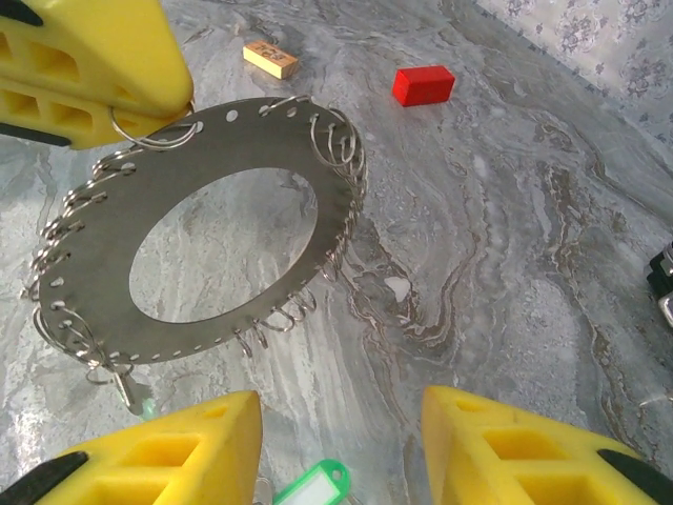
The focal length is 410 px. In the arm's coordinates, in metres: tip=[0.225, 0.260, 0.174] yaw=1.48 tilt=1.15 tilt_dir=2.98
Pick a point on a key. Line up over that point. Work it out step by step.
Key: at (312, 489)
Going straight down, the gripper lands: below the picture
Gap right in the picture ≈ 0.006 m
Gap up in the picture ≈ 0.012 m
Picture right, in the arm's axes = (cos(yaw), sin(yaw)) = (cos(1.48), sin(1.48)) = (0.091, 0.996)
Picture up, in the arm's axes = (-sin(yaw), cos(yaw)) = (-0.996, 0.091)
Move = gap right × picture right + gap up × picture up = 0.006 × (0.091, 0.996) + 0.012 × (-0.996, 0.091) = (-0.011, 0.007) m
Goal = tip + move = (0.225, 0.260) + (-0.011, 0.007) = (0.214, 0.267) m
Distance to move = √((-0.011)² + 0.007²) = 0.013 m
Already lined up (within 0.02 m)? 0.013 < 0.02, so yes
